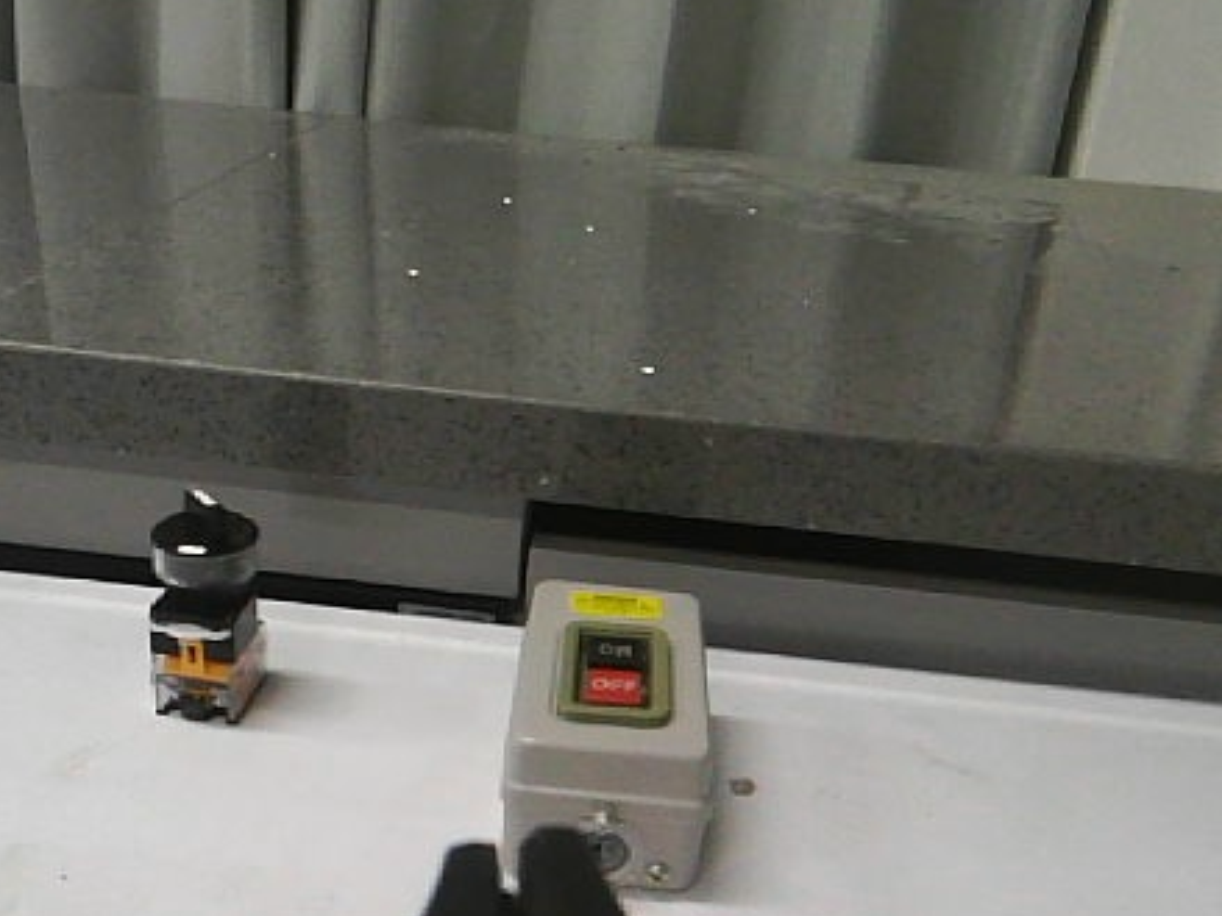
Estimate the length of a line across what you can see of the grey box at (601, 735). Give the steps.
Real size ≈ 5.7 cm
Edges: (507, 730), (713, 742)
Size in the image = √((713 - 507)² + (742 - 730)²) = 206 px
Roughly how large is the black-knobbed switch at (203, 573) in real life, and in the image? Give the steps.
Real size ≈ 7.7 cm
Edges: (200, 490), (209, 718)
Size in the image = √((209 - 200)² + (718 - 490)²) = 228 px
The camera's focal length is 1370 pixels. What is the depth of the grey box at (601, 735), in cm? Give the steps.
Distance from the camera = focal length × real size / size in the image = 1370 × 5.7 / 206 = 37.9 cm
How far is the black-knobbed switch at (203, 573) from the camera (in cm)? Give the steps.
Distance from the camera = focal length × real size / size in the image = 1370 × 7.7 / 228 = 46.3 cm
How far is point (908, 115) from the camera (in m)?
1.04
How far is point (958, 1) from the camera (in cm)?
100.0
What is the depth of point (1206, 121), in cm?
99.3
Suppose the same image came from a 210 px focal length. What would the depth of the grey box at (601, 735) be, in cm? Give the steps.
Distance from the camera = focal length × real size / size in the image = 210 × 5.7 / 206 = 5.8 cm
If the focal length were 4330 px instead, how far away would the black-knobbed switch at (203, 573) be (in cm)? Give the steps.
Distance from the camera = focal length × real size / size in the image = 4330 × 7.7 / 228 = 146.2 cm
